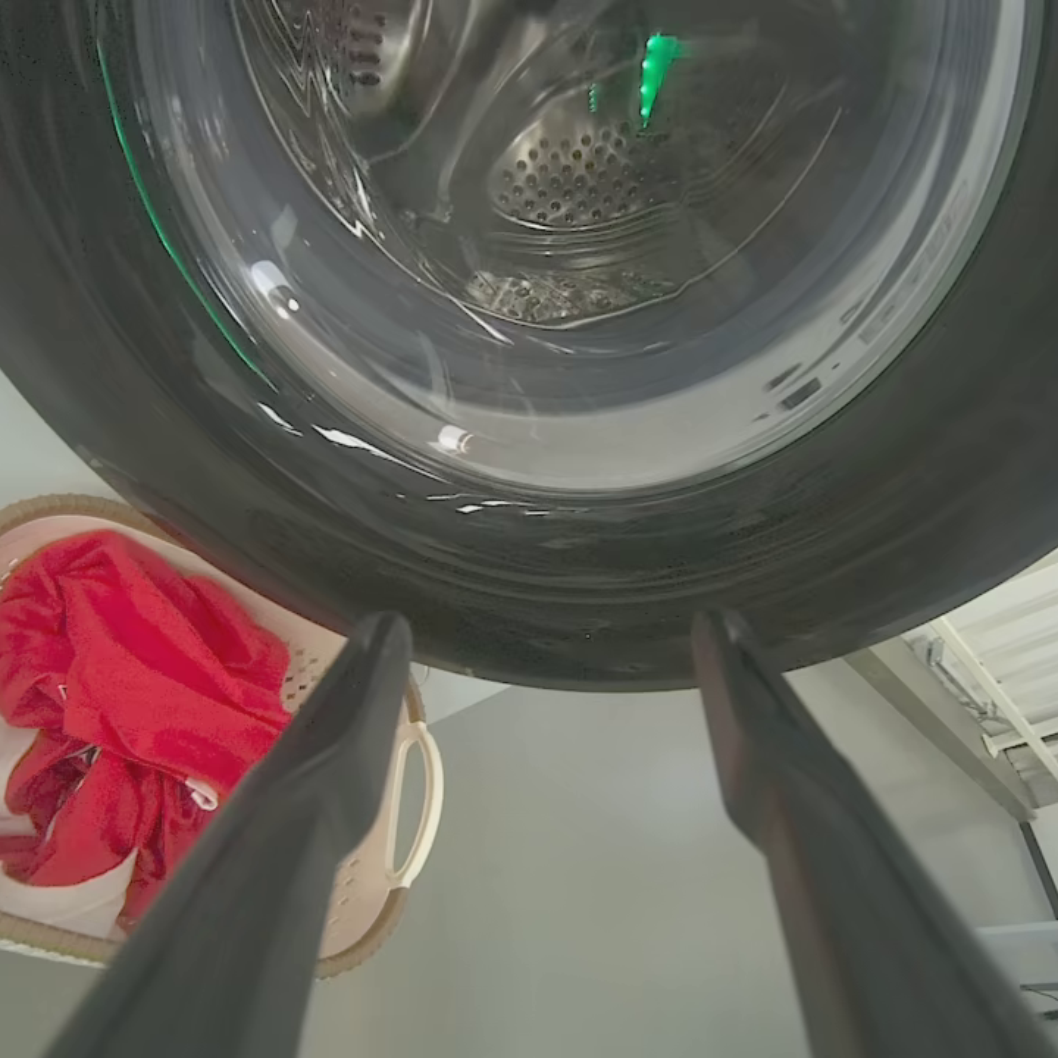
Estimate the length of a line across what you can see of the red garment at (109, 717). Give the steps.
Real size ≈ 17.6 cm
Opposite edges: (52, 885), (163, 560)
Size in pixels = sqrt((163 - 52)^2 + (885 - 560)^2) = 343 px
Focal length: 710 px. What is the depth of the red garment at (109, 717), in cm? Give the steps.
Distance = focal length * real size / size in pixels = 710 * 17.6 / 343 = 36.4 cm
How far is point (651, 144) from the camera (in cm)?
29.8
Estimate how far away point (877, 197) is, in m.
0.283
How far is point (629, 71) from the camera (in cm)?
28.0
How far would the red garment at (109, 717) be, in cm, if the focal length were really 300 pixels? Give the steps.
Distance = focal length * real size / size in pixels = 300 * 17.6 / 343 = 15.4 cm
